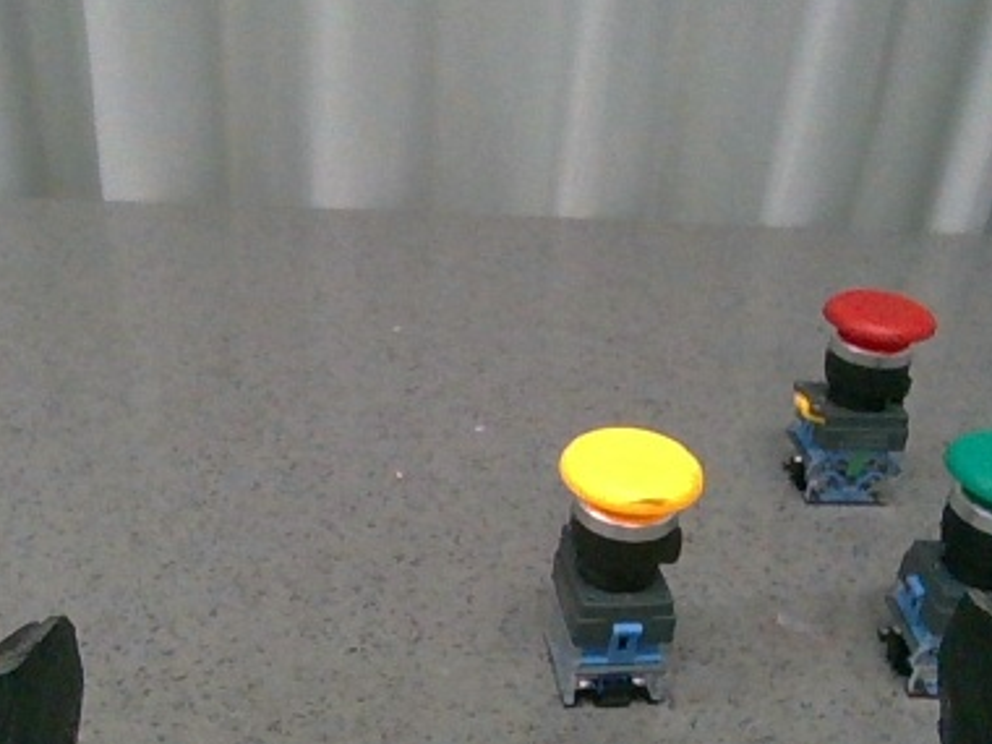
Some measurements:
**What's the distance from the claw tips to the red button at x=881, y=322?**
approx 31.2cm

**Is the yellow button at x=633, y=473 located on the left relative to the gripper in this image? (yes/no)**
No

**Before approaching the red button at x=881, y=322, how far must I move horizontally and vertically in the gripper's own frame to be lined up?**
To center the red button at x=881, y=322 on the tool axis, the gripper moves 16.1cm right and 8.2cm down.

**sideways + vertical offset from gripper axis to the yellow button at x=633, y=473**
It's 5.5cm right and 8.3cm down in the gripper's frame.

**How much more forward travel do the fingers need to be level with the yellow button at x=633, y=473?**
Roughly 15.9cm ahead of the tips.

